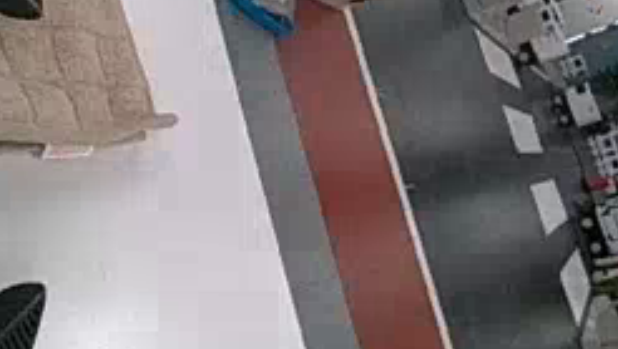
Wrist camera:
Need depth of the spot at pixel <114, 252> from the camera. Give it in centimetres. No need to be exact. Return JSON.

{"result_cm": 27}

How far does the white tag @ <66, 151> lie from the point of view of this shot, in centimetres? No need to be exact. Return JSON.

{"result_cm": 25}

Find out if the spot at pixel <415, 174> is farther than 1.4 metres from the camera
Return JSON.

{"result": true}

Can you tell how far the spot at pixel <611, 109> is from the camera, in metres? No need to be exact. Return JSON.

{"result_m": 13.13}

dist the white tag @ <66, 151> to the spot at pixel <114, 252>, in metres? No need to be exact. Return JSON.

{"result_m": 0.06}

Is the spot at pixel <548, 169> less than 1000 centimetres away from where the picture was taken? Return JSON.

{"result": true}

